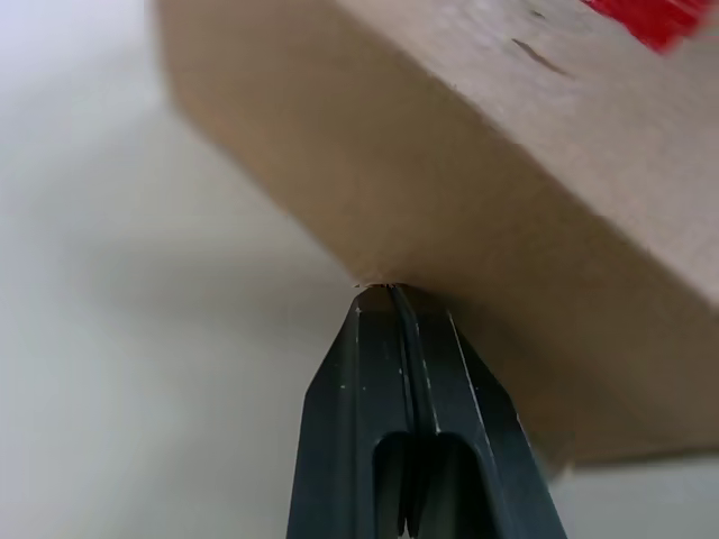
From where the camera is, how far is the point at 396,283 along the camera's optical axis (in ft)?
0.298

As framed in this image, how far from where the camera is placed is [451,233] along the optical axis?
7.4 cm

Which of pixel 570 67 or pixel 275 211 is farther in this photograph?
pixel 275 211

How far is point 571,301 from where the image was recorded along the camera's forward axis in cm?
6.6

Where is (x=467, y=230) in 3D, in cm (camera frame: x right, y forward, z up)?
(1.8, 7.1, 0.6)

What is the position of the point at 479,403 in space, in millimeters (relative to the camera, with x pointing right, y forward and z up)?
(17, 61, -18)

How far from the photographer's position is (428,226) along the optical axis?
76 mm

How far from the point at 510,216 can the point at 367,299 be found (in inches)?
1.09

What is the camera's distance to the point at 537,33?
0.237 ft

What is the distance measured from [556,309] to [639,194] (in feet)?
0.066

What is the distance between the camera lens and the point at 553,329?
2.81 inches

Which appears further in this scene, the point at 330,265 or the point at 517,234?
the point at 330,265

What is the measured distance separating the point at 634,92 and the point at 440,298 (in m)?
0.047

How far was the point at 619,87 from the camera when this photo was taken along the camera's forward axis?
0.071m

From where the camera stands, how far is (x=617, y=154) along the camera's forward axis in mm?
63

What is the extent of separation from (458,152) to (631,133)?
2.7 cm

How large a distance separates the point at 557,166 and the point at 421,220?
0.95 inches

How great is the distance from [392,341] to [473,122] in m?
0.034

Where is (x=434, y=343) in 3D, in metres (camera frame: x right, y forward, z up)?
(0.012, 0.067, -0.011)

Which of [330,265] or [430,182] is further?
[330,265]

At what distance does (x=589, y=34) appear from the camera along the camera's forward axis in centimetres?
7.5
